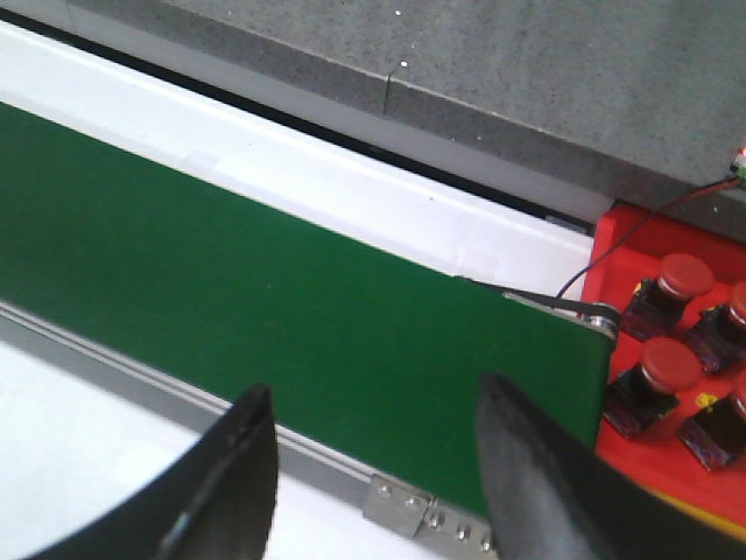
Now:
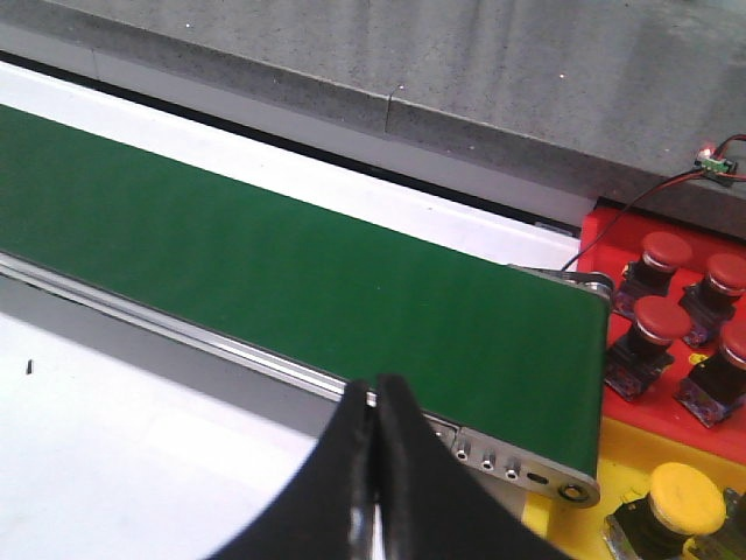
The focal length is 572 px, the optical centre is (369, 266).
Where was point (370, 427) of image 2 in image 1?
on the gripper
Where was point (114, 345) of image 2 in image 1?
[83, 366]
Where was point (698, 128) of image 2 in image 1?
[741, 119]
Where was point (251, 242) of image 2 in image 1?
[224, 264]
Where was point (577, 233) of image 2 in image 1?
[591, 231]
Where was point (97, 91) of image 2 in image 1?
[73, 47]
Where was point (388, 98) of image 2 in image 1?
[387, 79]
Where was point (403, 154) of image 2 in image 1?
[405, 136]
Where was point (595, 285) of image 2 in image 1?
[598, 320]
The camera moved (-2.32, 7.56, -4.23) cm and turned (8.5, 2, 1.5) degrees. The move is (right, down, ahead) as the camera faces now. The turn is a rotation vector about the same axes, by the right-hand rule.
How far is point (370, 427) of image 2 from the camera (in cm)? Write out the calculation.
Same point in image 1: it moves with the camera, so can't triangulate
Depth by eye ≈ 9.1 cm
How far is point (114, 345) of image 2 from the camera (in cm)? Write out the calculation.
Same point in image 1: (83, 366)
Lens distortion: small
With the camera's turn undone = (83, 366) rotated by (-8.5, -2, -1.5) degrees = (50, 468)
Shift in y = 468 - 345 = 123 px
Pixels from centre = 468 - 266 = 202 px
Depth = (focal length × move down - pixels from centre × move ahead) / shift = (572 × 7.56 - 202 × (-4.23)) / 123 = (4324.32 - (-854.46)) / 123 = 5178.78 / 123 = 42.1 cm
